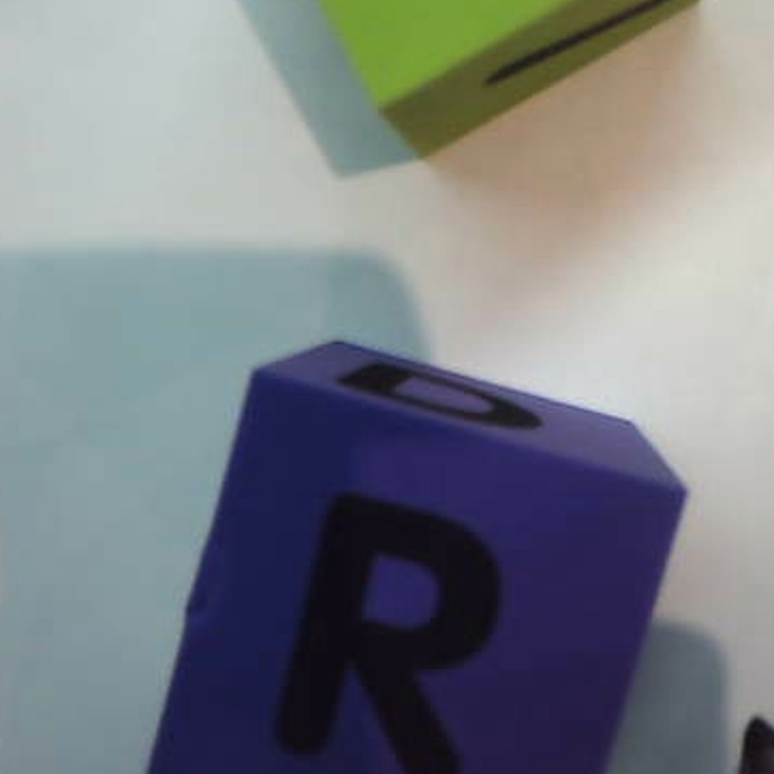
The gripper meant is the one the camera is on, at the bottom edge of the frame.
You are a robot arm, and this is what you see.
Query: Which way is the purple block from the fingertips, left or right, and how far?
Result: Right 0.006 meters.
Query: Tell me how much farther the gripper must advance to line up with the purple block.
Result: 0.021 meters.
